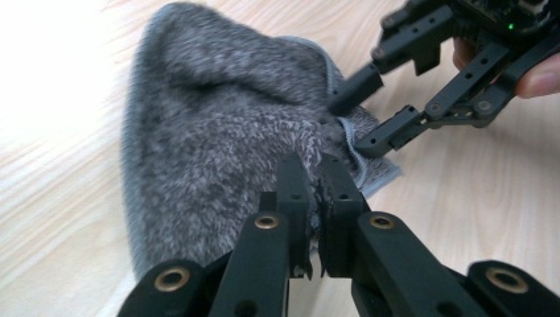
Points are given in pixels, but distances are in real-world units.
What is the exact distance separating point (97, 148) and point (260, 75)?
0.338ft

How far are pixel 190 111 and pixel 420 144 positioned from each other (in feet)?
0.552

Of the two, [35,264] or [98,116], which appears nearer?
[35,264]

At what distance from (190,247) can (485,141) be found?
0.798 feet

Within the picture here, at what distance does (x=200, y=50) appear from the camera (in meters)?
0.167

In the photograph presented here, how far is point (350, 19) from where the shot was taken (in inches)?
12.32

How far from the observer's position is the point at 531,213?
0.654 ft

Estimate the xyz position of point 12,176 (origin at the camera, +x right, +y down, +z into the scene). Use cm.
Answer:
(-13.5, 0.9, 14.4)

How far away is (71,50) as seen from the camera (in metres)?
0.202

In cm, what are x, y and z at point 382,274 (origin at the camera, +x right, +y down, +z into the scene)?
(2.1, 2.3, 5.8)

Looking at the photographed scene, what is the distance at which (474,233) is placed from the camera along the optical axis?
0.180m

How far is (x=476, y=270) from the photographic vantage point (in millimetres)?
56

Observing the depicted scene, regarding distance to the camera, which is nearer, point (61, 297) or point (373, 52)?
point (61, 297)

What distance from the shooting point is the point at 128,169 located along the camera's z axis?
0.138m

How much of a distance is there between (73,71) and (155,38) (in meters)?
0.075

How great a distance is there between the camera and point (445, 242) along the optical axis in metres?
0.172

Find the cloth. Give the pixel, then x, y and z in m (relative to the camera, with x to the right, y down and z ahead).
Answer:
(218, 132), at (-0.034, -0.015, 0.160)

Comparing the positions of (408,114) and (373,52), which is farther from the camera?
(373,52)
